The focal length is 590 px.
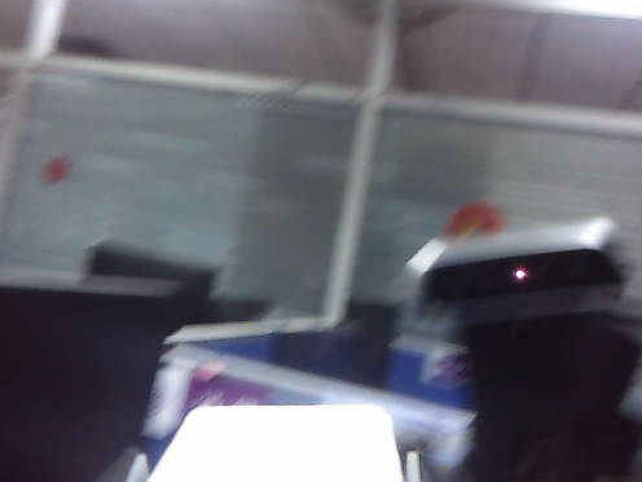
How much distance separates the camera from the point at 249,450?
98 mm

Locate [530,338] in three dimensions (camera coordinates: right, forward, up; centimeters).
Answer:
(8.0, 22.6, -3.8)

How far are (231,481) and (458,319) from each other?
0.156 m

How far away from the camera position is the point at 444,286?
229mm

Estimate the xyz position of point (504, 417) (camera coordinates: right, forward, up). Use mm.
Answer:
(68, 221, -66)

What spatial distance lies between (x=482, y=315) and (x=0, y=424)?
0.375 metres

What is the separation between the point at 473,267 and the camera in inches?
8.90

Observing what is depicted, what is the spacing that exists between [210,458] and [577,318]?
17.1cm

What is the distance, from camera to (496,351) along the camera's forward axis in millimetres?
228

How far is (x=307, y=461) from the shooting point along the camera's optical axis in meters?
0.095

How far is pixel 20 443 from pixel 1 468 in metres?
0.020

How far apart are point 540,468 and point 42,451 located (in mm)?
414

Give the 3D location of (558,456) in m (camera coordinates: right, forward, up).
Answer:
(0.085, 0.212, -0.077)

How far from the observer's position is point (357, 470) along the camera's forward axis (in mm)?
93

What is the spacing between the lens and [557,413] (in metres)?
0.217

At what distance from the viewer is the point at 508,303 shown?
8.93 inches

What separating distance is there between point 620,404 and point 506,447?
4.4 centimetres

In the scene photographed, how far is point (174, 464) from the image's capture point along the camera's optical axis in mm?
94
